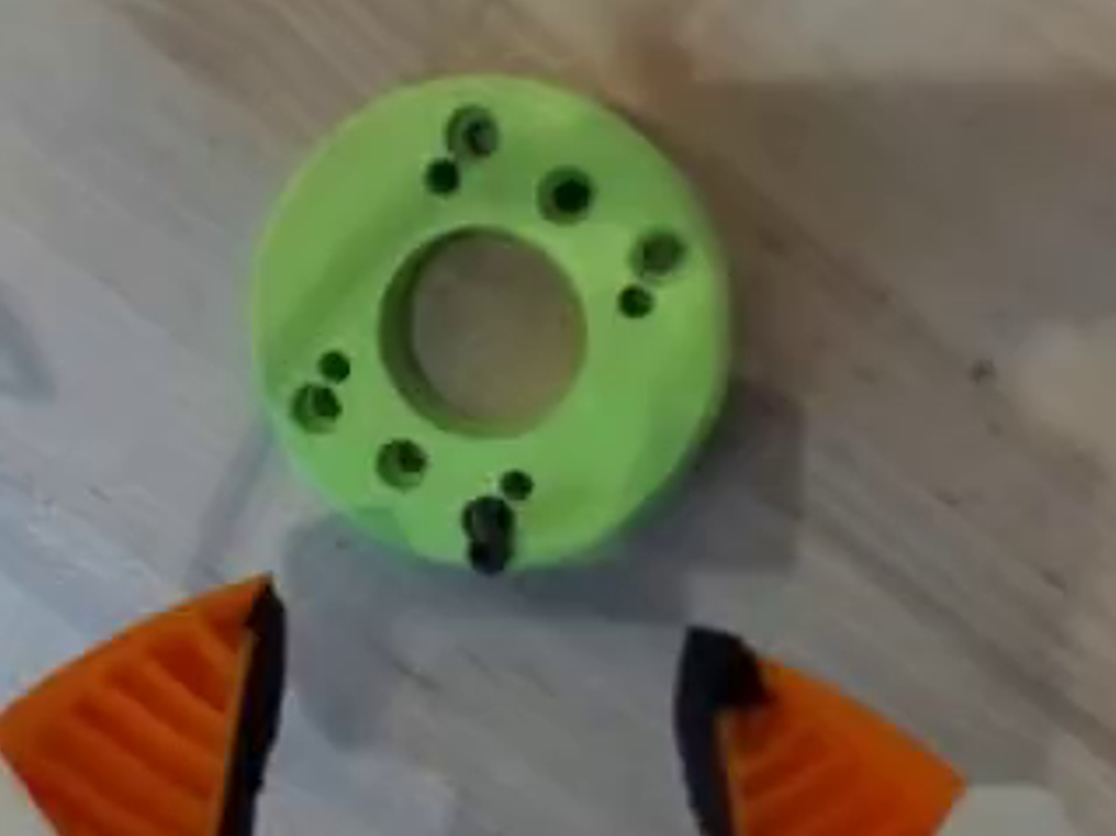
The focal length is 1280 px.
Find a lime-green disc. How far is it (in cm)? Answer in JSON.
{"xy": [474, 155], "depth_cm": 22.5}
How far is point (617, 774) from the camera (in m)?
0.269
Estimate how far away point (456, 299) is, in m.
0.246
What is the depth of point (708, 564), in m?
0.253
